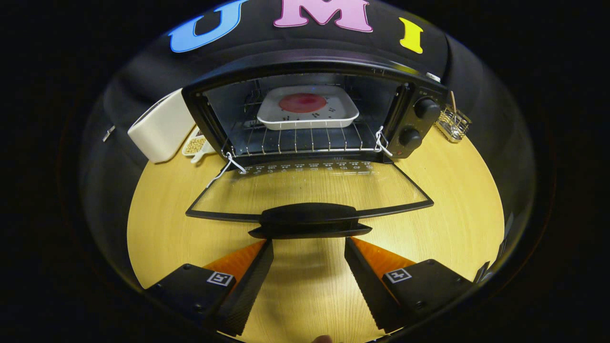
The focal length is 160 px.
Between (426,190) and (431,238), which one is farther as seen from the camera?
(426,190)

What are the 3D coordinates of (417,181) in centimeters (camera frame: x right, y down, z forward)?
(19.7, 0.7, 23.6)

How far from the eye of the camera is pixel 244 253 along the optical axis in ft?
0.37

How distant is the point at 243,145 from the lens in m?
0.24

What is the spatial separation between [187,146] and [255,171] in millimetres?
224

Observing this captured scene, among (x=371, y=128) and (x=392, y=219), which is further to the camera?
(x=371, y=128)

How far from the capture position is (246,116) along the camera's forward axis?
27.6 centimetres

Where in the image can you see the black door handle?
(308, 219)

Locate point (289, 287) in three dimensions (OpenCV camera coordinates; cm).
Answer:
(-2.5, 16.4, 15.5)

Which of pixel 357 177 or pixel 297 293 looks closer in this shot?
pixel 297 293

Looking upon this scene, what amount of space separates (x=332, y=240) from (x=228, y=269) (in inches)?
5.58

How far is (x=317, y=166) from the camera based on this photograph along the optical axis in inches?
9.92

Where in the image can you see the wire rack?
(296, 141)

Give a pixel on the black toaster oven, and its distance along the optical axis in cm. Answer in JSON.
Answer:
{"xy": [414, 119], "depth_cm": 16.6}

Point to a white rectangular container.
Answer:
[159,126]

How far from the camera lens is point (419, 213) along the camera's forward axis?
0.661 ft

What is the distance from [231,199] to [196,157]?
14.7 centimetres

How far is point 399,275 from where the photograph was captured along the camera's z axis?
61 mm

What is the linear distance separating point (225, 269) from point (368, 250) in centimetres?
11.5

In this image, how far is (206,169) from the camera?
0.855ft

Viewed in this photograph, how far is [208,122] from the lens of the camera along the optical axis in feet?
0.55

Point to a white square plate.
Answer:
[310,115]

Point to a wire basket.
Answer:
(453,124)
